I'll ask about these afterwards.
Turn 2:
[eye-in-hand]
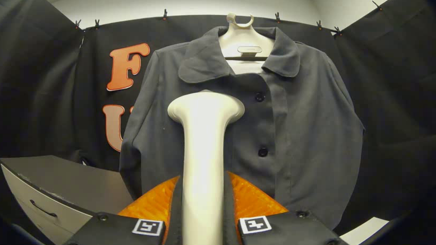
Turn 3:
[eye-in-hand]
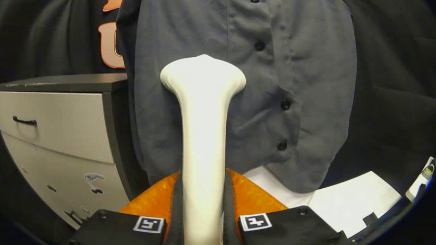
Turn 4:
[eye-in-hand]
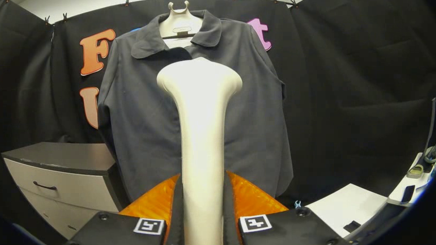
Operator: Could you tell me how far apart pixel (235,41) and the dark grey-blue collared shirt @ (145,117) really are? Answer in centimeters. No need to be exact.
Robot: 31
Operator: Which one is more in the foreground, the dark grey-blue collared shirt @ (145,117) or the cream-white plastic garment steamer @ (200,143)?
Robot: cream-white plastic garment steamer
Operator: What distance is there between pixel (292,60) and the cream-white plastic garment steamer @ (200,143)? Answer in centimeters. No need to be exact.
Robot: 121
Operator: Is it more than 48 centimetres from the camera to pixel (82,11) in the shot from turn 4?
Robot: yes
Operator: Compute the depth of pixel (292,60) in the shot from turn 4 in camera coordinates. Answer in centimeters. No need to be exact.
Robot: 109
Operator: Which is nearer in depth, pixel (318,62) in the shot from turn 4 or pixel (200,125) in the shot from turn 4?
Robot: pixel (200,125) in the shot from turn 4
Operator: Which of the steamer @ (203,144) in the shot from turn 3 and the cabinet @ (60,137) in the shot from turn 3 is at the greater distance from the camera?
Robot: cabinet
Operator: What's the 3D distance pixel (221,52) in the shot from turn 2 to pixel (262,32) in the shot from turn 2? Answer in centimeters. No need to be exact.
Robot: 13
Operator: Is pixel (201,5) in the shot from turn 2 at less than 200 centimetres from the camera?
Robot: yes
